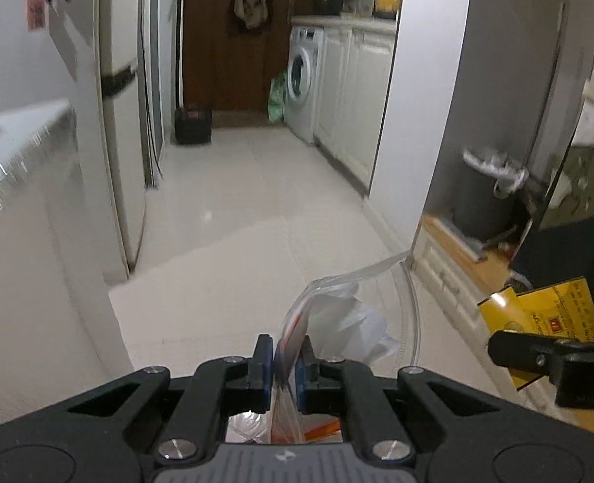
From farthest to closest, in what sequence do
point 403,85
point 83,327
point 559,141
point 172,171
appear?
point 172,171 → point 403,85 → point 559,141 → point 83,327

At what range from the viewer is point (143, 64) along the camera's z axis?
1.367 m

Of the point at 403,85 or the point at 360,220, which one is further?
the point at 360,220

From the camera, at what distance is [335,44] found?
1.892 metres

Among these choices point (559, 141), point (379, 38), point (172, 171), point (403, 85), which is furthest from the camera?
point (172, 171)

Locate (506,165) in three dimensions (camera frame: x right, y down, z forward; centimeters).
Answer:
(71.1, -26.6, 106.9)

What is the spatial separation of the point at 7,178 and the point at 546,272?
3.684 ft

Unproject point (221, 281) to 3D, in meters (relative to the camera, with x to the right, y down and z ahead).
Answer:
(-0.265, 0.140, 1.250)

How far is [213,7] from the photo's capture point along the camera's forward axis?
2.420 metres

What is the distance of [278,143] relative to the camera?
251.1 cm

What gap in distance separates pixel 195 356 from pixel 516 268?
38.48 inches

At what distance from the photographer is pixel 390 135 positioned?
1.471 meters

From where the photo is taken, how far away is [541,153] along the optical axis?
1107mm

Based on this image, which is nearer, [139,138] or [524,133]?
[524,133]

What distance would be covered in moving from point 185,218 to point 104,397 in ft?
5.166

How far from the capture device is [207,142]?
2.386 metres

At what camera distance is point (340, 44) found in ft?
6.003

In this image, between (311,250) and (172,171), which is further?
(172,171)

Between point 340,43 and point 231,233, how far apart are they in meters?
1.241

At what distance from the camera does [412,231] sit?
4.491 ft

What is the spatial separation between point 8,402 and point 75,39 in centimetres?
94.0

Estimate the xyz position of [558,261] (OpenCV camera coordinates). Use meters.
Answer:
(0.711, 0.044, 0.800)

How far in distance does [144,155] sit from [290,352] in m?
1.766
